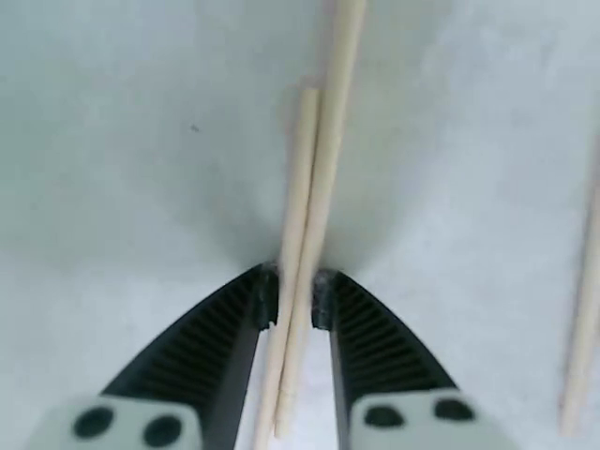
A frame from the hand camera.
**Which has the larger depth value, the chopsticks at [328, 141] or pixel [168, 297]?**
pixel [168, 297]

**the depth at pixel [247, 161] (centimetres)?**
13

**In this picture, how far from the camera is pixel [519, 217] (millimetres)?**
128

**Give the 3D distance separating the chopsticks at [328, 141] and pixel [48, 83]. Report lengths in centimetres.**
8

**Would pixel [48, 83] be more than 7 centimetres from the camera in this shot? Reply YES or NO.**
YES

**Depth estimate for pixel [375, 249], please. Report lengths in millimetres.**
137

